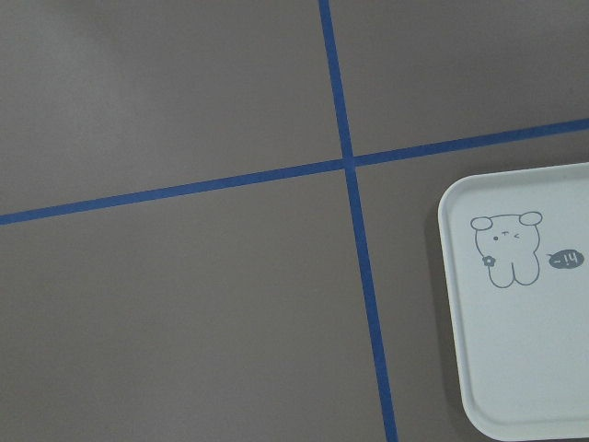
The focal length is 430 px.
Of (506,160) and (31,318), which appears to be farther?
(31,318)

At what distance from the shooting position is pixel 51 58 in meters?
0.451

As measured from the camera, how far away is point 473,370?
36.4 centimetres

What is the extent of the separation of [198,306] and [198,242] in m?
0.060

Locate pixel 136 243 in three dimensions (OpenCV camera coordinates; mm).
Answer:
(-154, 20, 417)

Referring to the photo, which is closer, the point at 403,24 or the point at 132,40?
the point at 403,24

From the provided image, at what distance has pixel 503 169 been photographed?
1.252 feet

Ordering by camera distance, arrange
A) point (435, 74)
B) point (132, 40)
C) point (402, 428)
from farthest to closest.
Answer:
point (132, 40) → point (435, 74) → point (402, 428)

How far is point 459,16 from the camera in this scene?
0.402 meters

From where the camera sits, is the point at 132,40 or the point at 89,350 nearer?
the point at 89,350

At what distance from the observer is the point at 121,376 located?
405 millimetres

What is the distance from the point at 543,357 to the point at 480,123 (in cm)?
20.9

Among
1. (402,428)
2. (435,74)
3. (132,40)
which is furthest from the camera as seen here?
(132,40)

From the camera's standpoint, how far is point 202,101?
0.425 metres

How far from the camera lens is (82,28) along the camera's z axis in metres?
0.451

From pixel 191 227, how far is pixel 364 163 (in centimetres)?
17.5

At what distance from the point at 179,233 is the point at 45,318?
158mm

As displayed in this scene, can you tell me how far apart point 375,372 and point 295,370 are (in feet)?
0.233

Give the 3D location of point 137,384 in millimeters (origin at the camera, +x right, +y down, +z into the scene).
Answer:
(-148, 151, 402)

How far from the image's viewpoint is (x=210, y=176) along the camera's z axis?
41.5 centimetres

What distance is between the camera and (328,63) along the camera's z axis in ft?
1.354

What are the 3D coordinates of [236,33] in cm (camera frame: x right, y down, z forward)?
(-5.9, -19.0, 42.8)

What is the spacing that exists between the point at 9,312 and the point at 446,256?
16.74 inches
